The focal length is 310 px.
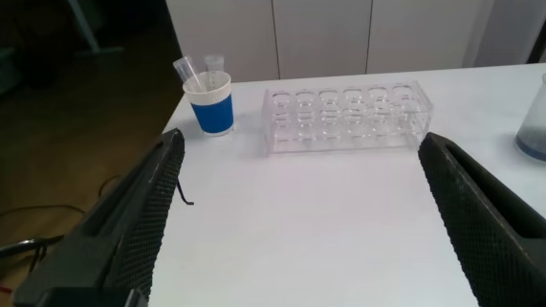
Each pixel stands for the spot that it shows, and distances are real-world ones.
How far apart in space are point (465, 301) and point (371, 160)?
0.683ft

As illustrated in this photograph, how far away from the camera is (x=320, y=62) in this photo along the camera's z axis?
1.384 m

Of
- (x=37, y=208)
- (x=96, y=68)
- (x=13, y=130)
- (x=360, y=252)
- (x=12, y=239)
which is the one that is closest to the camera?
(x=360, y=252)

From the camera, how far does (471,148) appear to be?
445 millimetres

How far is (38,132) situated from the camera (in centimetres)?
214.0

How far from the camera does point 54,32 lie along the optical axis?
2.933 meters

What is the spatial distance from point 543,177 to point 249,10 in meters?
1.106

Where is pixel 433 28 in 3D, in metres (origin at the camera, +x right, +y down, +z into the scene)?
(0.572, -0.446, 1.090)

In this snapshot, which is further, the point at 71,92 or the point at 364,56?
the point at 71,92

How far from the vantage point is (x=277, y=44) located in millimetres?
1322

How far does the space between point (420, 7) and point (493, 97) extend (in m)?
0.712

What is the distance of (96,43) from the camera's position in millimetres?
3256

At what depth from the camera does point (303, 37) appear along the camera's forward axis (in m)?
1.308

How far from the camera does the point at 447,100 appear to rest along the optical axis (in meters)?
0.538

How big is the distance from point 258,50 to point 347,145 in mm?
973

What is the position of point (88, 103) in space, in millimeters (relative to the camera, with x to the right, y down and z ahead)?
(-1425, -385, 2371)

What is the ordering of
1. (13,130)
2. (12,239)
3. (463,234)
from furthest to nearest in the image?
(13,130)
(12,239)
(463,234)

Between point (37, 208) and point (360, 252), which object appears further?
point (37, 208)

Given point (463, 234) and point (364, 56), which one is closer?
point (463, 234)

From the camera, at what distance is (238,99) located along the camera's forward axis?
0.621 meters

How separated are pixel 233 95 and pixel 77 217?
128.4cm

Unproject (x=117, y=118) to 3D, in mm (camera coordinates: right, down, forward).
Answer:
(-1092, -249, 2158)

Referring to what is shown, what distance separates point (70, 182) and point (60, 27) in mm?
2129
